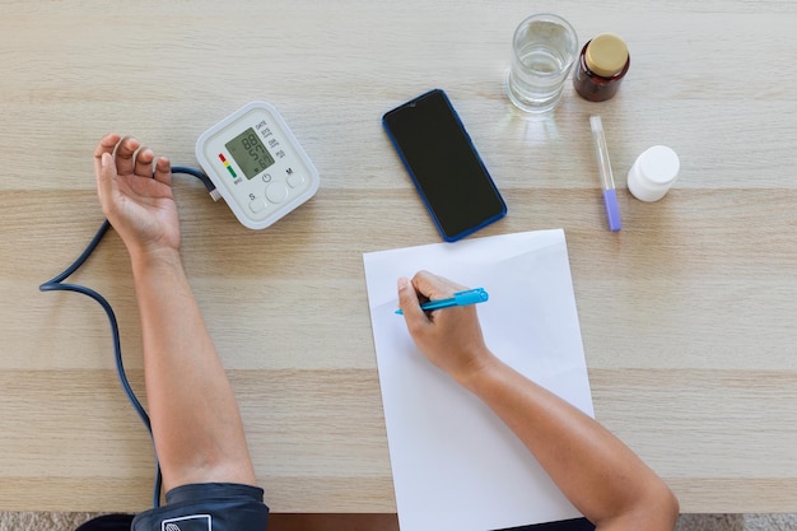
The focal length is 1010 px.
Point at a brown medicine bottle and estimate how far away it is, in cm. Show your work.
Pixel: (601, 68)
Edges: (587, 98), (615, 35)
Size in pixels = √((615 - 587)² + (98 - 35)²) = 69 px
True size ≈ 6.9 cm
Distance = focal length · true size / size in pixels = 1010 · 6.9 / 69 = 101.0 cm
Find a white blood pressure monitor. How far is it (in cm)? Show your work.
Pixel: (257, 164)
Edges: (224, 119), (289, 210)
Size in pixels = √((289 - 224)² + (210 - 119)²) = 112 px
True size ≈ 11.5 cm
Distance = focal length · true size / size in pixels = 1010 · 11.5 / 112 = 103.7 cm
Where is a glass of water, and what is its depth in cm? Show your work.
Pixel: (541, 61)
Edges: (528, 111), (553, 14)
Size in pixels = √((553 - 528)² + (111 - 14)²) = 100 px
True size ≈ 10.3 cm
Distance = focal length · true size / size in pixels = 1010 · 10.3 / 100 = 104.0 cm
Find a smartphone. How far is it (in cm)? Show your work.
Pixel: (444, 164)
Edges: (409, 101), (479, 228)
Size in pixels = √((479 - 409)² + (228 - 101)²) = 145 px
True size ≈ 15.1 cm
Distance = focal length · true size / size in pixels = 1010 · 15.1 / 145 = 105.2 cm
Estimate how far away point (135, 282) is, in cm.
102.3
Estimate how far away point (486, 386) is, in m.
0.994
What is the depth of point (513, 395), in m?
0.990
